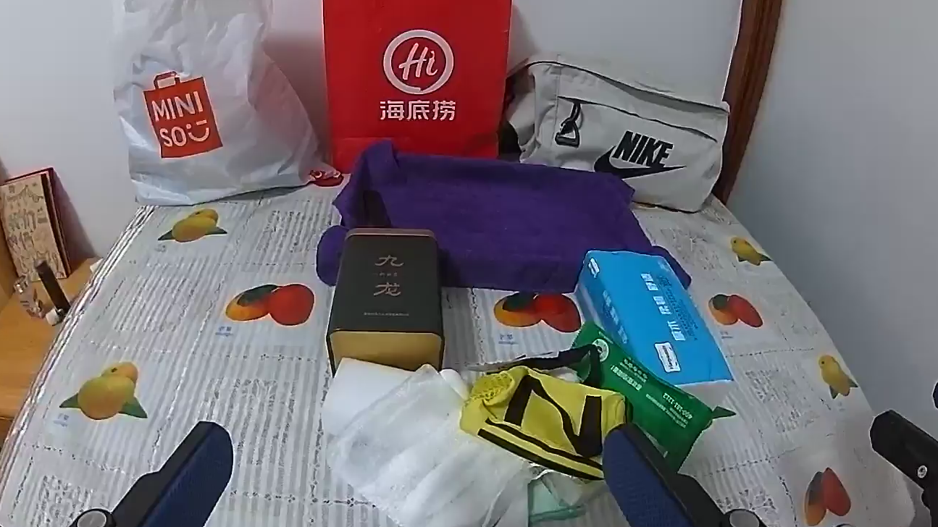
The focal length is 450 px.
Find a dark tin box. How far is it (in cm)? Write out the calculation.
Location: (387, 297)
Edge pixels: (331, 302), (441, 295)
Size in the image = sqrt((441 - 331)^2 + (302 - 295)^2) = 110 px
Actual size: about 7.9 cm
Depth = focal length * actual size / size in the image = 450 * 7.9 / 110 = 32.3 cm
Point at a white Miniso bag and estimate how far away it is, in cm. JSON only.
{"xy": [195, 87], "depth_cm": 39.0}
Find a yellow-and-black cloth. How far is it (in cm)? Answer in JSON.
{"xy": [546, 412], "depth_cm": 26.9}
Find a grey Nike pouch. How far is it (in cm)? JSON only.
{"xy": [629, 137], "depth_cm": 52.2}
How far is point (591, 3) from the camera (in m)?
0.541
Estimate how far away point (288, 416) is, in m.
0.309
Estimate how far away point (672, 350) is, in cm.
29.2
